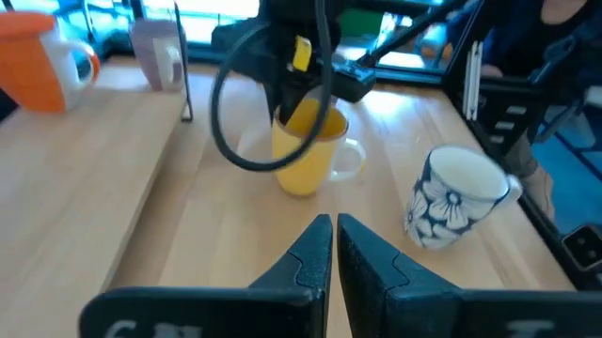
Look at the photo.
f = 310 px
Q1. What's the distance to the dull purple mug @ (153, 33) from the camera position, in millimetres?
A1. 487 millimetres

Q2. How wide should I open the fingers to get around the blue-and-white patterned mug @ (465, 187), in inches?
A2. 4.6 inches

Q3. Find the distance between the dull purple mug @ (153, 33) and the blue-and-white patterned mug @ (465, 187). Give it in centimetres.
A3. 50.6 centimetres

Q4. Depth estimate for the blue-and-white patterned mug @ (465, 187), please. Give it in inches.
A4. 12.5 inches

